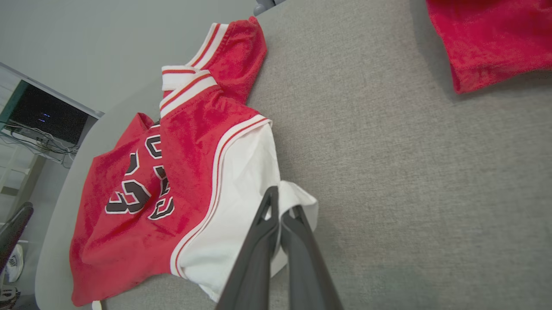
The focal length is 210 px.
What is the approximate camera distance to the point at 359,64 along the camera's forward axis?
18.2cm

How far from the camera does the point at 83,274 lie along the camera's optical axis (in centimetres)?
27.4

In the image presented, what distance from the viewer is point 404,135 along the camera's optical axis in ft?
0.46

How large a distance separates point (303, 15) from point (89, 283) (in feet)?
1.44

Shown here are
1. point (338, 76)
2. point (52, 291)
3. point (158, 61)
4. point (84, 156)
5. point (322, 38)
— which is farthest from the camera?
point (158, 61)

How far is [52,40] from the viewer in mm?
682

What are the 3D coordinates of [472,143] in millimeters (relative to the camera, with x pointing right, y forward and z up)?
(113, 120, 7)

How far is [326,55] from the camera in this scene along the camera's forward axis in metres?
0.21

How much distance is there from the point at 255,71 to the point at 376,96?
14.1 cm

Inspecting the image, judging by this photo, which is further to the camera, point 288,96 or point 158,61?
point 158,61

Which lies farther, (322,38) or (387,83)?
(322,38)

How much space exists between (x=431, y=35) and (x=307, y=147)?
0.13 metres

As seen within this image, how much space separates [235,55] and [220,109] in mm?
85

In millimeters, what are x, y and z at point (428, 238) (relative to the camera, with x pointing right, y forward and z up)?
(83, 115, -46)

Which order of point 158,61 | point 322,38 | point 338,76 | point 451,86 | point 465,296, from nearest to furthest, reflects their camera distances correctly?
point 465,296 < point 451,86 < point 338,76 < point 322,38 < point 158,61

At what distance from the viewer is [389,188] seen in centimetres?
13.3

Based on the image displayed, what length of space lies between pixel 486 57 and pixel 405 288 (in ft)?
0.45

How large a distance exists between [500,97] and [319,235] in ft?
0.45

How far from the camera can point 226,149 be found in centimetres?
17.0

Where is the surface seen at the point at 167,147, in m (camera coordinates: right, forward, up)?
(-0.098, 0.195, 0.007)

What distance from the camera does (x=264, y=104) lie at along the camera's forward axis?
22.2 cm

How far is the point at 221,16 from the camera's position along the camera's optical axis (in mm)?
638

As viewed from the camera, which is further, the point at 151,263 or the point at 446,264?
the point at 151,263
